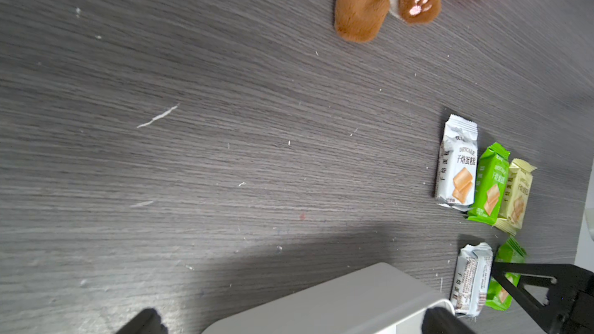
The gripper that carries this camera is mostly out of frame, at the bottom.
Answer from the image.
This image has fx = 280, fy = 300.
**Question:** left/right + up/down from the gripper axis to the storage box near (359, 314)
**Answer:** Right: 0.049 meters / down: 0.072 meters.

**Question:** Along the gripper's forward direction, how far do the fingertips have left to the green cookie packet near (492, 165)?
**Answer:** 0.205 meters.

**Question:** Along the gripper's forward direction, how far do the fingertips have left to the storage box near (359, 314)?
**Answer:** 0.060 meters.

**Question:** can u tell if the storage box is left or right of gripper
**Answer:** Right.

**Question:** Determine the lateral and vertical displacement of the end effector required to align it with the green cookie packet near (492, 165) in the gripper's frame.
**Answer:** Right: 0.223 meters / down: 0.042 meters.

